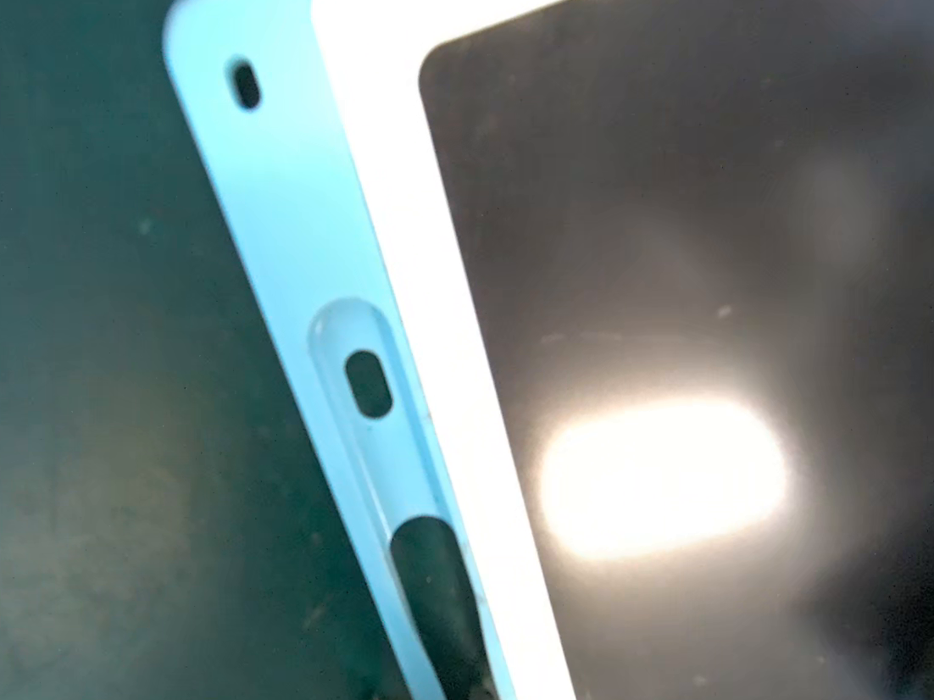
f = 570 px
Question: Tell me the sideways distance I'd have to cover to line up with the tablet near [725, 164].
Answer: 3.6 cm right

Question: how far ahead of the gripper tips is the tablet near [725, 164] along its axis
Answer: 0.9 cm

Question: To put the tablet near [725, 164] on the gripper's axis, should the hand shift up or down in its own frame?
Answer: up

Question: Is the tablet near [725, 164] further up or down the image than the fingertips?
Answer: up

